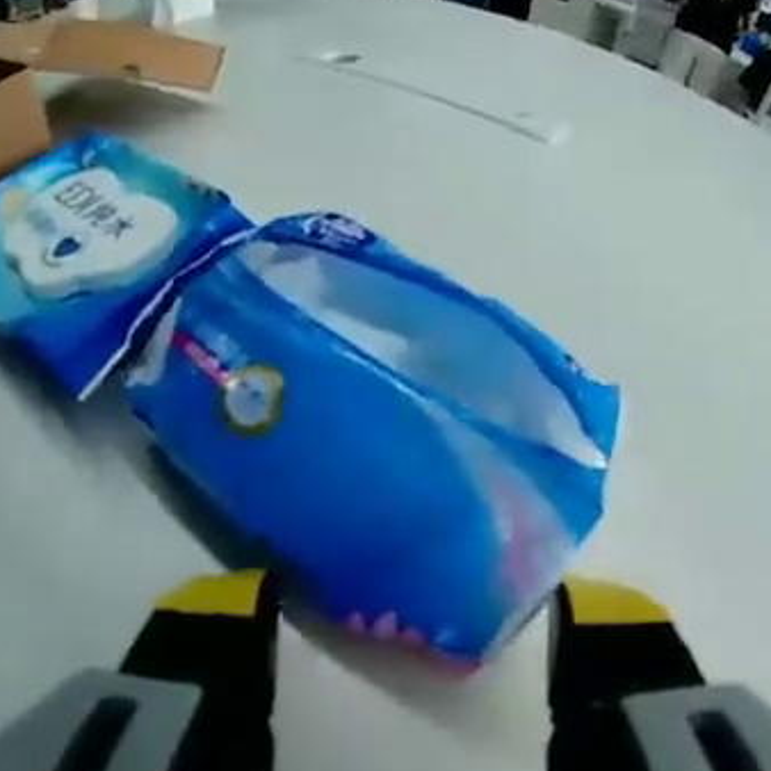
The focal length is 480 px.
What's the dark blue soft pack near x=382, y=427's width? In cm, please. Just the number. 8.0
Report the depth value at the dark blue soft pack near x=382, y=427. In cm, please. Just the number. 10.4
